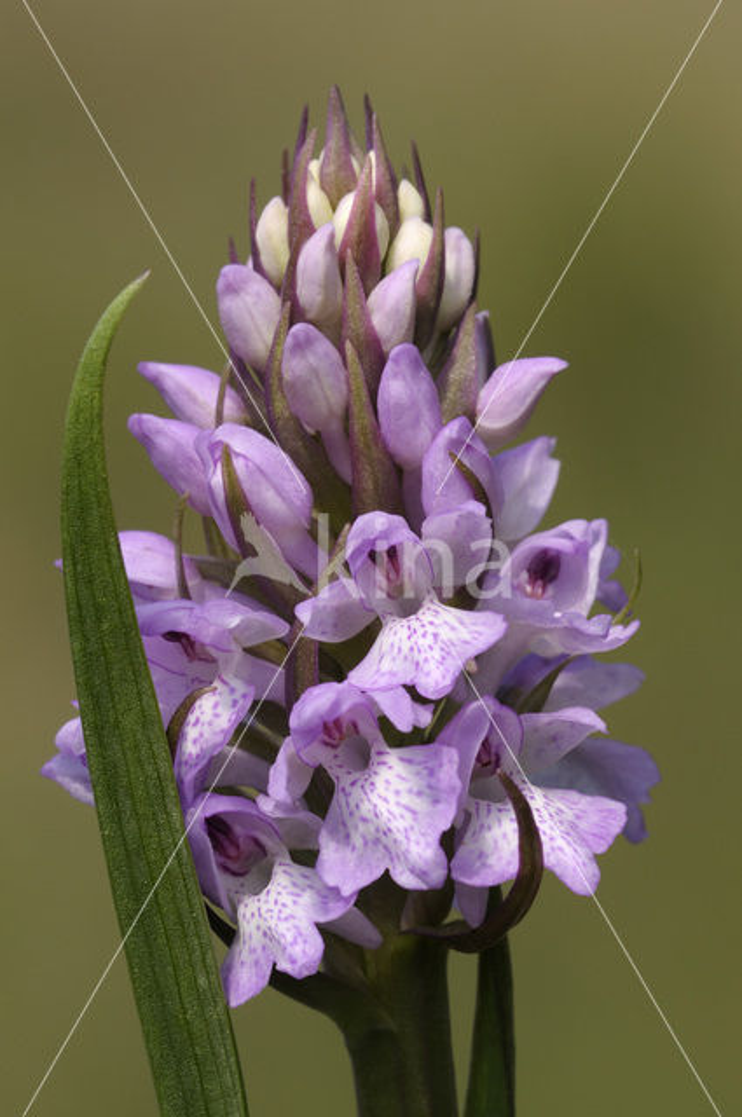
The longest measurement of the unopened flower bud at (318, 390) is around 11mm.
The unopened flower bud at (318, 390) is roughly 4mm across.
Looking through the camera, the white flower part at (557, 833) is about 138mm away.
